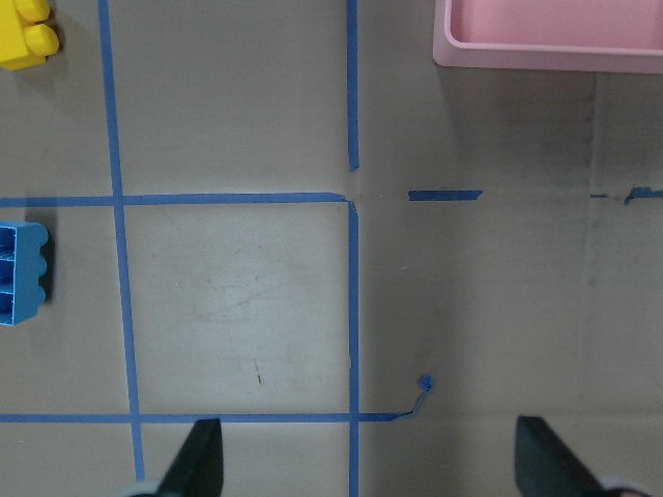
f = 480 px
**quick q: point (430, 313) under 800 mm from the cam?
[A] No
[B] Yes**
[B] Yes

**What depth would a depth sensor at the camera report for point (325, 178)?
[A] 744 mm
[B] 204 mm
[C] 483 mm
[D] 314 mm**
[C] 483 mm

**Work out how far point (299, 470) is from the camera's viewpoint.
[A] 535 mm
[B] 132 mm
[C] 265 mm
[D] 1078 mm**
[A] 535 mm

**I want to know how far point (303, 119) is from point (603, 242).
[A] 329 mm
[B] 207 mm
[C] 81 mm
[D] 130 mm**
[A] 329 mm

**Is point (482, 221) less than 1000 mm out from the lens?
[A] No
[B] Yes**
[B] Yes

